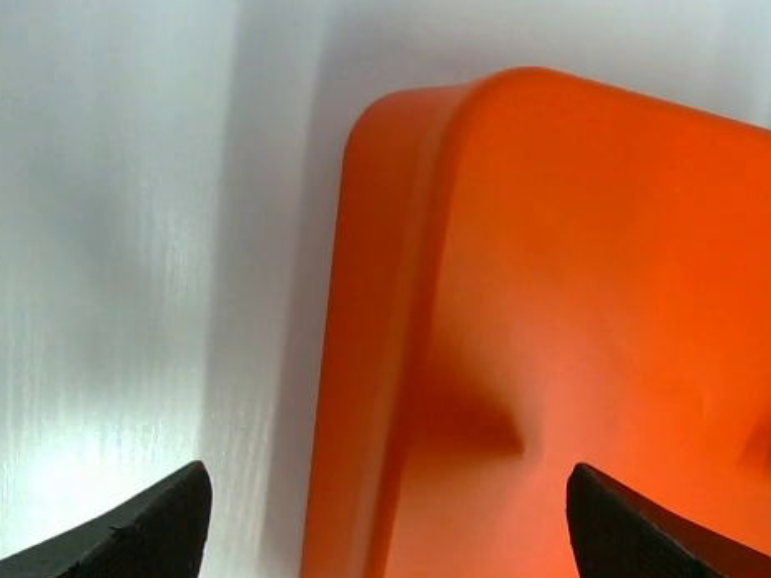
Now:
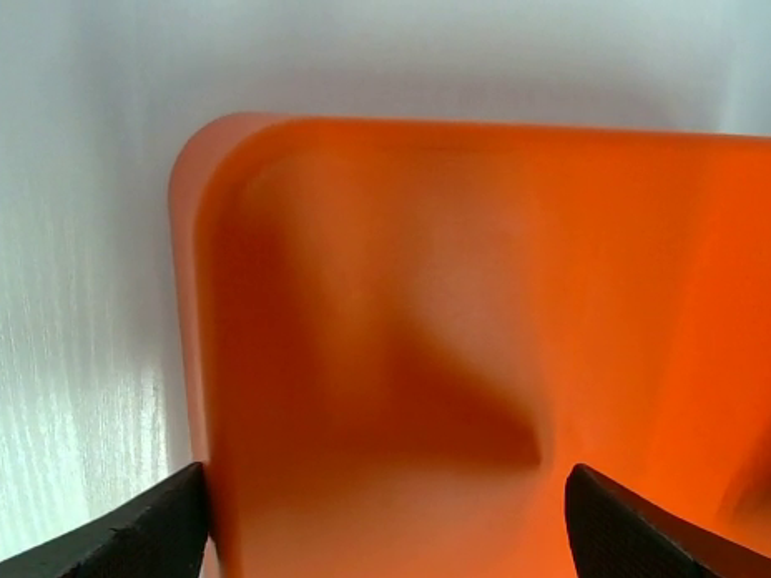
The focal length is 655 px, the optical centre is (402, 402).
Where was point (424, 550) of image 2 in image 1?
hidden
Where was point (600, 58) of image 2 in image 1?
[684, 94]
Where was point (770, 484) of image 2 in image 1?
out of view
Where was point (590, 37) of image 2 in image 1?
[679, 75]
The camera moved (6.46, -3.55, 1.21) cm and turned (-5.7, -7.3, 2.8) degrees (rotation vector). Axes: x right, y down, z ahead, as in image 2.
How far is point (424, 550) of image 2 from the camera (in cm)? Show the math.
In image 1: hidden, so can't triangulate
Depth ≈ 15.3 cm
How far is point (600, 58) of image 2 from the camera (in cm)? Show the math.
In image 1: (684, 94)
Lens distortion: small
With the camera's turn undone = (684, 94) rotated by (5.7, 7.3, -2.8) degrees = (790, -32)
Parallax in x = 790 - 600 = 190 px
Pixels from centre = 790 - 402 = 388 px
Depth = (focal length × move right - pixels from centre × move ahead) / parallax = (655 × 6.46 - 388 × 1.21) / 190 = (4231.3 - 469.48) / 190 = 3761.82 / 190 = 19.8 cm
